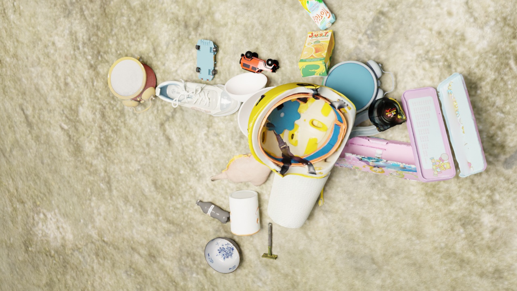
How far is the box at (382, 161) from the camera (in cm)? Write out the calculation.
Edge pixels: (336, 162), (418, 177)
True size ≈ 19.7 cm
Size in pixels = √((418 − 336)² + (177 − 162)²) = 83 px
Focal length ≈ 370 px
Distance = focal length × true size ÷ size in pixels = 370 × 19.7 ÷ 83 = 87.8 cm
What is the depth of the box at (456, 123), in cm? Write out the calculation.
Edge pixels: (443, 80), (467, 176)
True size ≈ 21.0 cm
Size in pixels = √((467 − 443)² + (176 − 80)²) = 99 px
Distance = focal length × true size ÷ size in pixels = 370 × 21.0 ÷ 99 = 78.5 cm
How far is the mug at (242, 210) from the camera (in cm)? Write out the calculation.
Edge pixels: (242, 190), (246, 235)
True size ≈ 12.6 cm
Size in pixels = √((246 − 242)² + (235 − 190)²) = 45 px
Distance = focal length × true size ÷ size in pixels = 370 × 12.6 ÷ 45 = 103.6 cm
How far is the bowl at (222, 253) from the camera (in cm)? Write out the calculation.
Edge pixels: (223, 237), (223, 273)
True size ≈ 10.7 cm
Size in pixels = 273 − 237 = 36 px
Distance = focal length × true size ÷ size in pixels = 370 × 10.7 ÷ 36 = 110.0 cm
